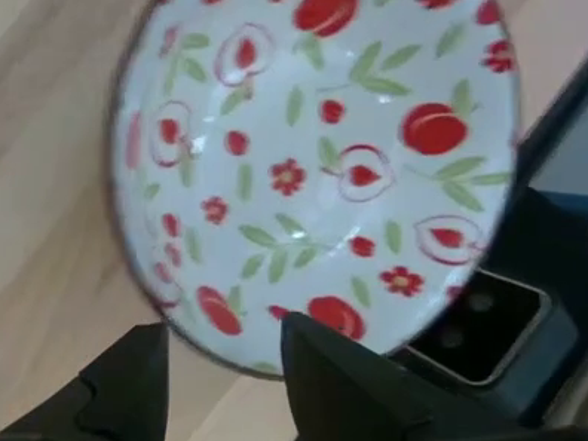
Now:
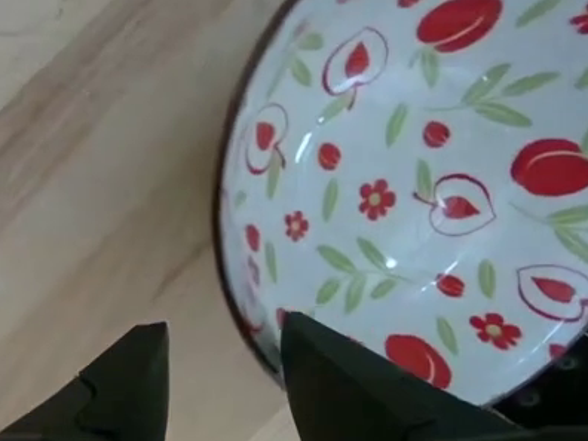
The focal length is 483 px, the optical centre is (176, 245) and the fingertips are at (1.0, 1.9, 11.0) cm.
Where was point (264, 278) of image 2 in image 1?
[186, 260]
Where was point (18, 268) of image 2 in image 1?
out of view
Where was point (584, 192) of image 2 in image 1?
[460, 147]
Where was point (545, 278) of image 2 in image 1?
[440, 228]
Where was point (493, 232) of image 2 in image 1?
[393, 193]
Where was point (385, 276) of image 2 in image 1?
[305, 246]
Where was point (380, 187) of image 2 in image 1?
[290, 165]
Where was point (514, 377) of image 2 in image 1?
[420, 321]
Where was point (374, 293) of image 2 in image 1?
[297, 263]
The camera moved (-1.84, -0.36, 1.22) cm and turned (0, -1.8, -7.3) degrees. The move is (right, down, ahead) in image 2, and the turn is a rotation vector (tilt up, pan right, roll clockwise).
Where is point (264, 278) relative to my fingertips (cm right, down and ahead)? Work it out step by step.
Match in image 1: (186, 260)
Lens distortion: small
Corrected for the turn = (186, 260) rotated by (0, 1.8, 7.3) degrees = (199, 262)
Disparity in x = 199 − 264 = -65 px
Pixels from centre = 199 − 176 = 23 px
Depth = (focal length × move right − pixels from centre × move ahead) ÷ disparity = (483 × (-1.84) − 23 × 1.22) ÷ (-65) = (-888.72 − 28.06) ÷ (-65) = -916.78 ÷ (-65) = 14.1 cm
Right of the camera = (x − centre x) × depth ÷ focal length = (264 − 176) × 14.1 ÷ 483 = 2.6 cm
Down from the camera = (y − centre y) × depth ÷ focal length = (278 − 245) × 14.1 ÷ 483 = 1.0 cm
Offset = (right, down, depth) − fingertips = (2.6, 1.0, 14.1) − (1.0, 1.9, 11.0) = (1.6, -0.9, 3.1) cm
Between the fingers? no
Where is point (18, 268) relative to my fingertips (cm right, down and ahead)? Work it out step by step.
Match in image 1: out of view, so can't triangulate
Estimated depth ≈ 14.6 cm
Right of the camera = (x − centre x) × depth ÷ focal length = (18 − 176) × 14.6 ÷ 483 = -4.8 cm
Down from the camera = (y − centre y) × depth ÷ focal length = (268 − 245) × 14.6 ÷ 483 = 0.7 cm
Offset = (right, down, depth) − fingertips = (-4.8, 0.7, 14.6) − (1.0, 1.9, 11.0) = (-5.8, -1.2, 3.6) cm
Between the fingers? no
